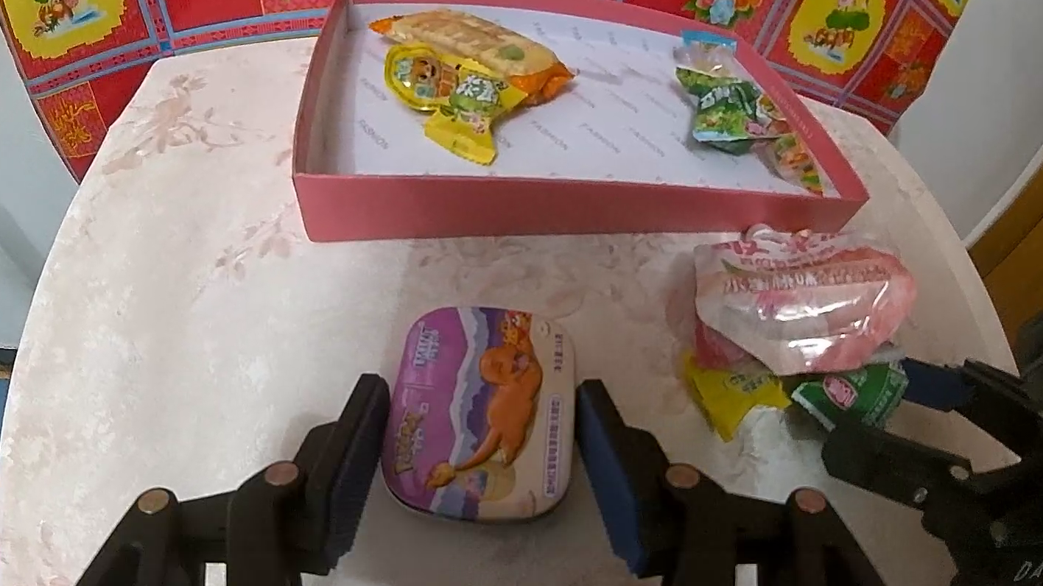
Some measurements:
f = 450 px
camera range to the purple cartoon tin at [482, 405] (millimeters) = 108
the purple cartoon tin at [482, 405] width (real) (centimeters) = 4.6
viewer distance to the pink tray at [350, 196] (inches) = 5.4
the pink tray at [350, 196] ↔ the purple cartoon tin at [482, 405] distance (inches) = 3.0
